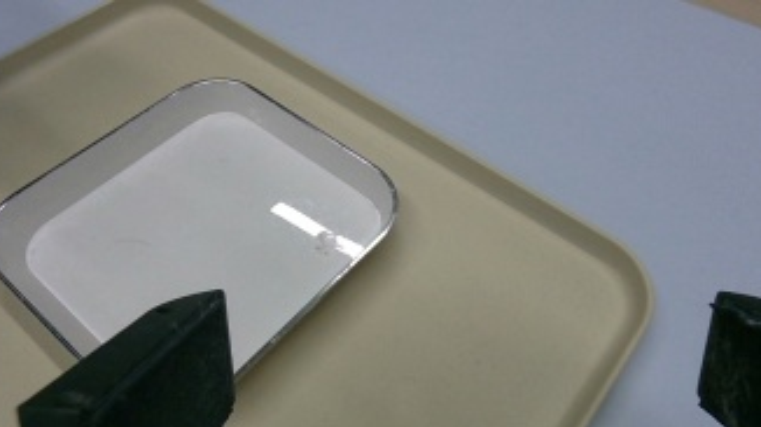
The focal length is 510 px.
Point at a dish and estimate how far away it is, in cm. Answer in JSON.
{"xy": [185, 211], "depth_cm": 25.4}
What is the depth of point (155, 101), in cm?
28.4
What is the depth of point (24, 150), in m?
0.272
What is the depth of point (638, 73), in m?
0.318
